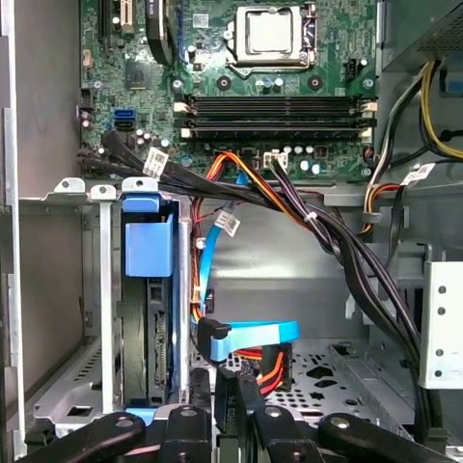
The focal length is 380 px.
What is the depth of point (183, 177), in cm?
25.4
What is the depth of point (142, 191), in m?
0.182
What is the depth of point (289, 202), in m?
0.269
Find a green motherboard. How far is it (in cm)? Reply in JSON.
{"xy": [122, 76], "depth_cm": 31.7}
